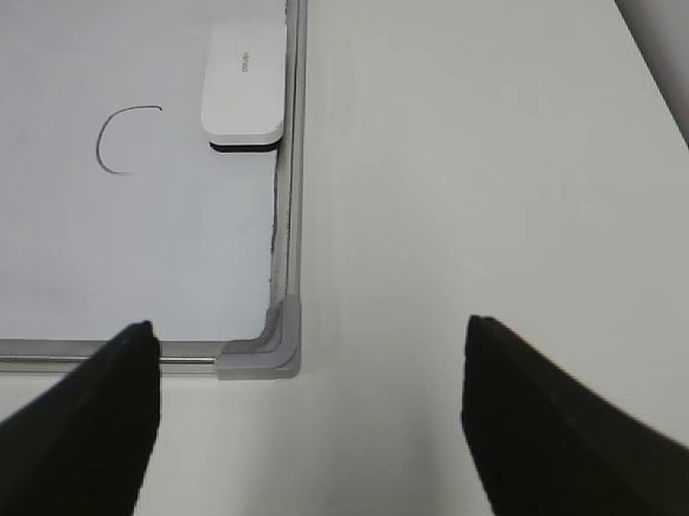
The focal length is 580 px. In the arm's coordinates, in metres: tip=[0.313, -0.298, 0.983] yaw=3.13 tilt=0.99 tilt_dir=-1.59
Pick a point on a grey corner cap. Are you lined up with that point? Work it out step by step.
Grey corner cap: pixel (269, 356)
Going straight down, the gripper lands at: (298, 506)
Offset right in the picture ≈ -0.016 m
Offset up in the picture ≈ 0.075 m
Picture right, in the arm's axes = (cos(yaw), sin(yaw)) = (cos(3.13), sin(3.13)) = (-1.000, 0.012)
Picture up, in the arm's axes = (-sin(yaw), cos(yaw)) = (-0.012, -1.000)
Move = offset right × picture right + offset up × picture up = -0.016 × (-1.000, 0.012) + 0.075 × (-0.012, -1.000) = (0.015, -0.075) m
Goal = tip + move = (0.313, -0.298) + (0.015, -0.075) = (0.328, -0.373) m
Length of the move = √(0.015² + (-0.075)²) = 0.076 m
Lined up (within 0.02 m)? 0.076 ≥ 0.02, so no
